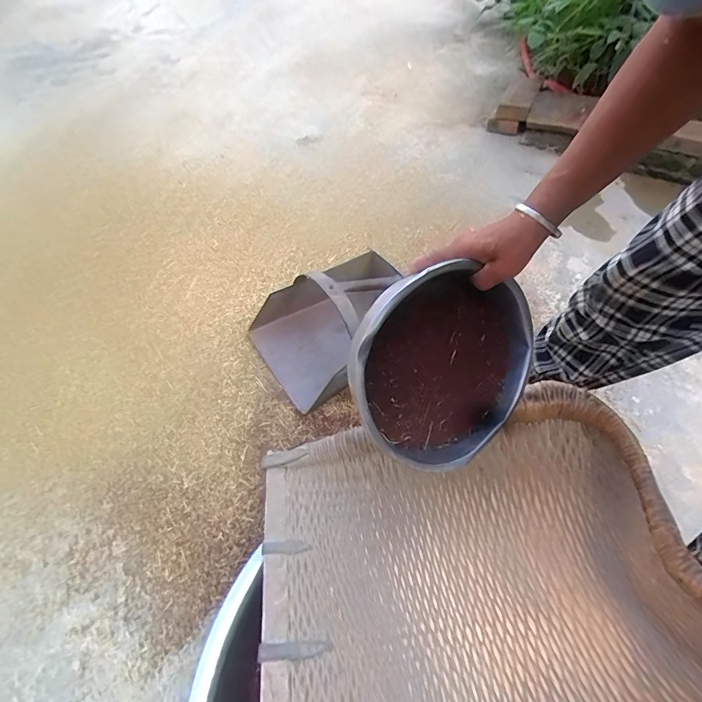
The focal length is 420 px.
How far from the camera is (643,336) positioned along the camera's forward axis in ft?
2.045

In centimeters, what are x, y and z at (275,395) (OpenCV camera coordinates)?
(-17.8, 10.4, 99.5)

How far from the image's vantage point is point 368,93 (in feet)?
6.279

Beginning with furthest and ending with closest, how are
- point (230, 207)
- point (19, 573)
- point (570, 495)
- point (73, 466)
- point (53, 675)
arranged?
1. point (230, 207)
2. point (73, 466)
3. point (19, 573)
4. point (53, 675)
5. point (570, 495)

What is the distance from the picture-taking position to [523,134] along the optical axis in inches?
61.43

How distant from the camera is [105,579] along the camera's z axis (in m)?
0.803

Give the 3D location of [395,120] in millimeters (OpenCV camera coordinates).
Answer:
(182, -939, 1717)

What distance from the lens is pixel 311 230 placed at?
135.7cm

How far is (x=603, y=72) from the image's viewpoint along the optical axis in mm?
1406

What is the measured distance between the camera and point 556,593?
0.555m

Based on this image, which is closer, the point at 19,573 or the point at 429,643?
the point at 429,643

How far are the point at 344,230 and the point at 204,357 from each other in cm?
59.6

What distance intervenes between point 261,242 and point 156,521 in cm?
84.8

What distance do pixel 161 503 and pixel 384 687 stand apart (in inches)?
23.22

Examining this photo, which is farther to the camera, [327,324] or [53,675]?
[327,324]

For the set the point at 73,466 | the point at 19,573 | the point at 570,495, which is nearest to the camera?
the point at 570,495

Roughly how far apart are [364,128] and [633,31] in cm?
91.7

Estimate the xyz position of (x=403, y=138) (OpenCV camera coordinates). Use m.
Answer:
(0.206, -0.835, 1.654)

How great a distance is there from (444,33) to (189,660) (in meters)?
2.798

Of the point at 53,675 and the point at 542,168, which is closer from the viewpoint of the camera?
the point at 53,675

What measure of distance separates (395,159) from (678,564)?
1.468 meters

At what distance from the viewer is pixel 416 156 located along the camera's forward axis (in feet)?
5.124

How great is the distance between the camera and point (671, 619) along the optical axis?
0.511 m
